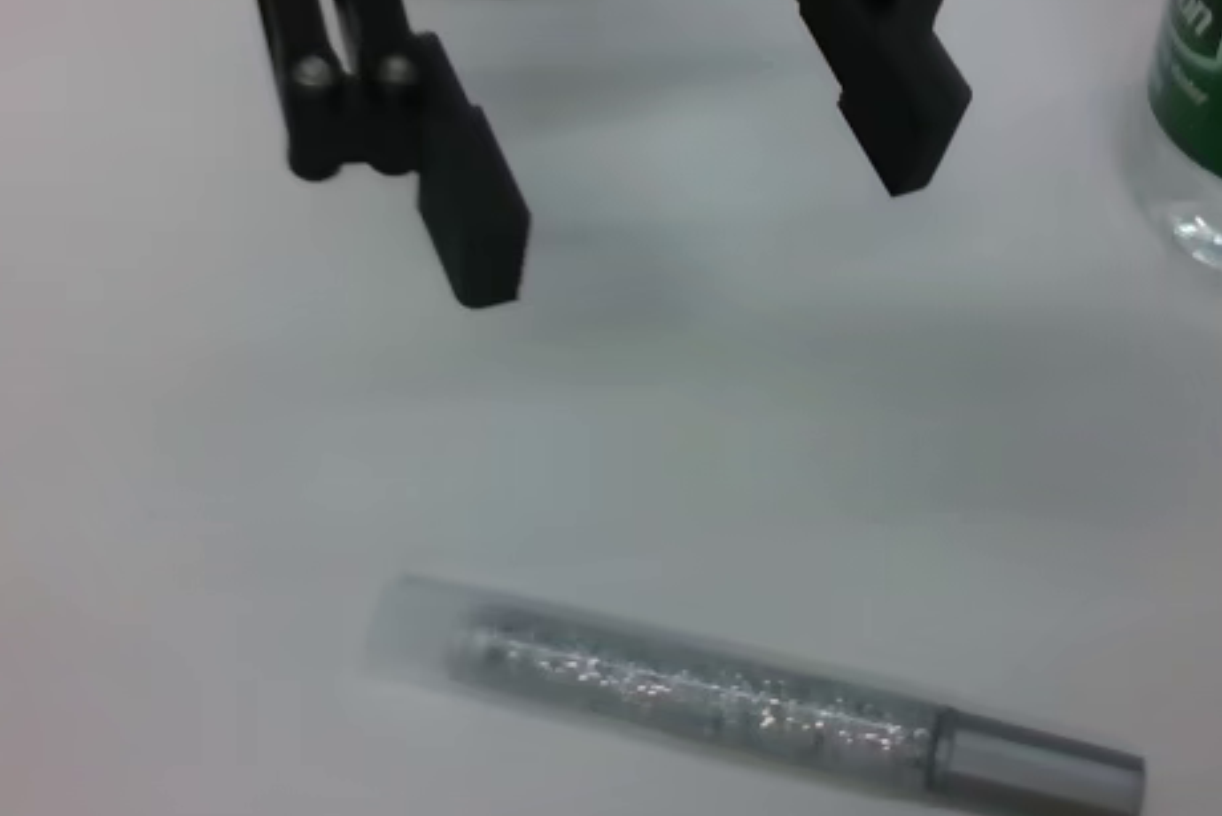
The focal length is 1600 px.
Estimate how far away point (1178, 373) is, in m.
0.310
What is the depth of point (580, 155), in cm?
35.6
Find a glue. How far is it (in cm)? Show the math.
Pixel: (769, 705)
Edge pixels: (381, 615), (1144, 806)
Span in pixels = sqrt((1144 - 381)^2 + (806 - 615)^2) = 787 px
Actual span ≈ 13.1 cm
Depth = focal length * actual span / span in pixels = 1600 * 13.1 / 787 = 26.6 cm
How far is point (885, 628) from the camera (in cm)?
27.9
